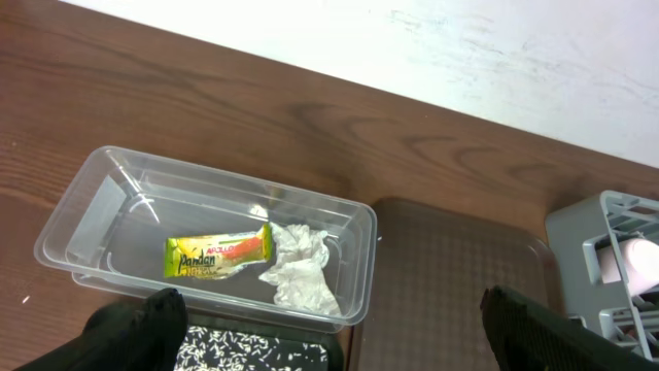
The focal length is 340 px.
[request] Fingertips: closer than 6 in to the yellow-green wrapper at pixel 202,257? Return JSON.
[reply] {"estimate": false}
